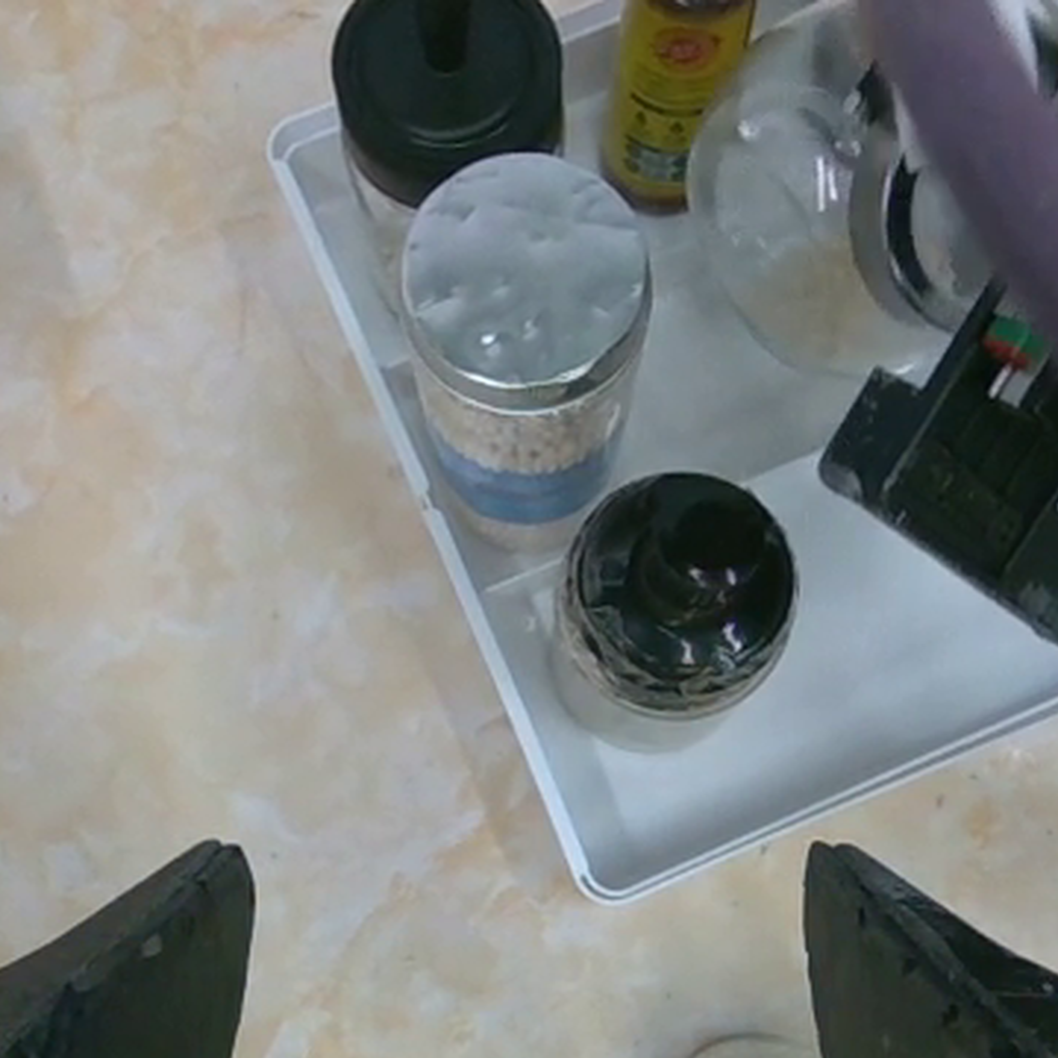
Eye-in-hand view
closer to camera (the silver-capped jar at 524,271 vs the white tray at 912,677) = silver-capped jar
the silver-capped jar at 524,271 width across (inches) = 2
